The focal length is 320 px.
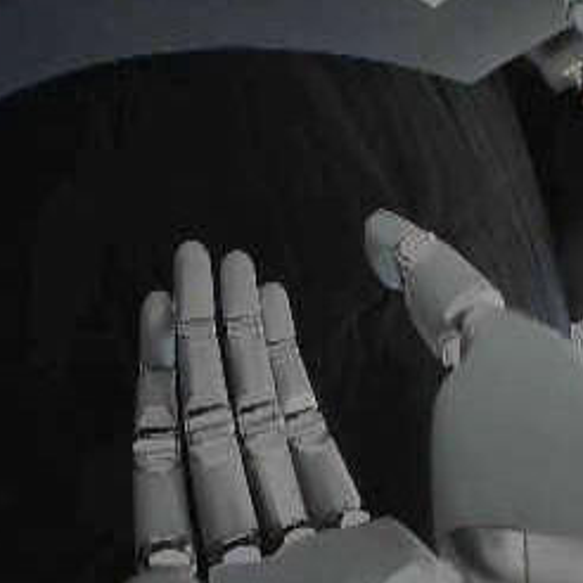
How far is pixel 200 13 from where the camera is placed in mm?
199

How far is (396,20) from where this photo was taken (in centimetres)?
30.7

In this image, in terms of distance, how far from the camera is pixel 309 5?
241 mm

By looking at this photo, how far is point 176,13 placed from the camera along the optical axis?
18.8 cm

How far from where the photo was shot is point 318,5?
0.806 ft

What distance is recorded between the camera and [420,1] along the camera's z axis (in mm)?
282
